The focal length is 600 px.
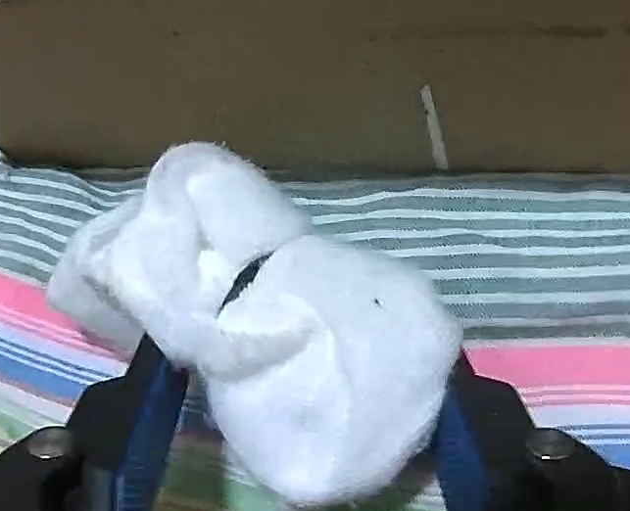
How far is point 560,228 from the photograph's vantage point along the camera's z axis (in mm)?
123

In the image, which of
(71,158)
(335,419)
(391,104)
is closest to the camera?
(335,419)

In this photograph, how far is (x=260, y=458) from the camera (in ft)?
0.318

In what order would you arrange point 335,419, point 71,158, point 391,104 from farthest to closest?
point 71,158
point 391,104
point 335,419

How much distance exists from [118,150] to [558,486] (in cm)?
13.6

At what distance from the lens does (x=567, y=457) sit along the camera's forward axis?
7.9cm

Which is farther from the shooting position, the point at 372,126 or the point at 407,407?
the point at 372,126

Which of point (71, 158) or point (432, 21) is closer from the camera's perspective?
point (432, 21)

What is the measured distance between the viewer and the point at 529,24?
0.310 ft

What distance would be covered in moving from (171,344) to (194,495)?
0.116 feet

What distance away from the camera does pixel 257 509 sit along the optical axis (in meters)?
0.112

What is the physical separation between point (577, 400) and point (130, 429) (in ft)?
0.267

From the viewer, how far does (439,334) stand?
0.099 metres

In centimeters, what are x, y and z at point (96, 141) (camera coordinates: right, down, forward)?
(-6.1, -3.1, 15.8)

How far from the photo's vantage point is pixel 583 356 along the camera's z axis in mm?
112

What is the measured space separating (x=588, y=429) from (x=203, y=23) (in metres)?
0.109

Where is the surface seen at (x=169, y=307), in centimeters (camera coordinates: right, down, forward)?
(-2.6, 1.0, 10.6)

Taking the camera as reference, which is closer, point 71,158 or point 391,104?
point 391,104

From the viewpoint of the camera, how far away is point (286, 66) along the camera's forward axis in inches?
4.60

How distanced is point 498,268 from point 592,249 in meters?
0.021

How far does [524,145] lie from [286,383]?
0.071 metres

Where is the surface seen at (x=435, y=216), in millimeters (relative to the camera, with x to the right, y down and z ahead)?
(27, -8, 133)

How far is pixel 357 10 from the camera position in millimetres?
100
